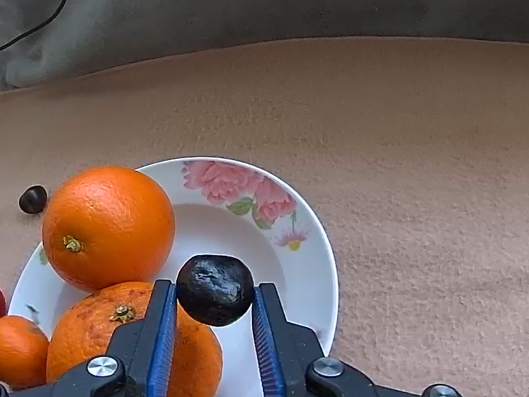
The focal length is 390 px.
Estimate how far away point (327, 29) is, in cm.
28.3
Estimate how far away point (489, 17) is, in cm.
21.9
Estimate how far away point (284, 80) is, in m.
0.287
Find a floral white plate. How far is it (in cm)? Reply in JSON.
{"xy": [307, 264], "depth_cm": 16.8}
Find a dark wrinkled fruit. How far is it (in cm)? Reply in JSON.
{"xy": [216, 289], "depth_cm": 11.5}
